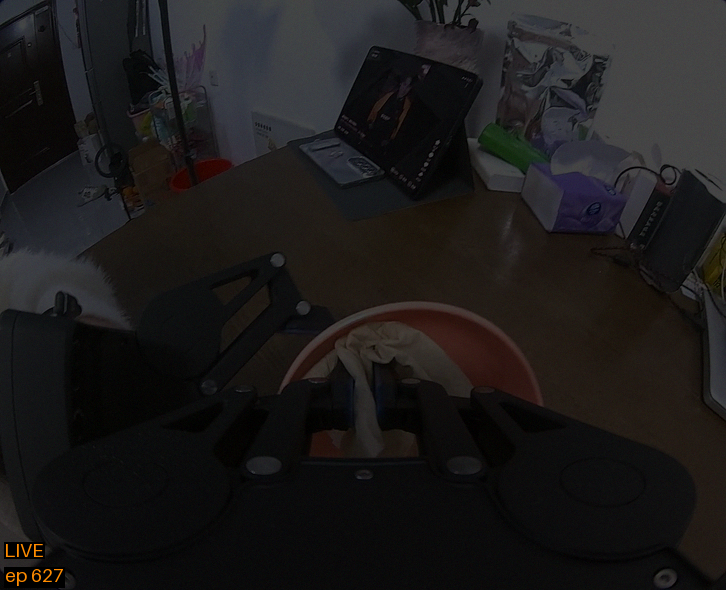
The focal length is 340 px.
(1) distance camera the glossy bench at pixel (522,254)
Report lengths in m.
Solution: 0.393 meters
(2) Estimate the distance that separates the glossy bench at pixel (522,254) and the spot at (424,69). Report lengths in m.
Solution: 0.308 meters
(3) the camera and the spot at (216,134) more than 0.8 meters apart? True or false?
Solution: true
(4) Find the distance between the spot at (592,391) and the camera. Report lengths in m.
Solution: 0.261 meters
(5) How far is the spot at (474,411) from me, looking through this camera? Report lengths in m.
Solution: 0.083 meters
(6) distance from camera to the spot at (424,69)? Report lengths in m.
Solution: 0.428 meters
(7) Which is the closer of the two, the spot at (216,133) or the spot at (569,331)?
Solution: the spot at (569,331)
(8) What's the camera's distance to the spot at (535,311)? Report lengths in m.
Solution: 0.330 meters
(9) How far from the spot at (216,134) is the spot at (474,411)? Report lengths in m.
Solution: 1.943 meters
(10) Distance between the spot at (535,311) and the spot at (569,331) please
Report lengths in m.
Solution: 0.045 meters
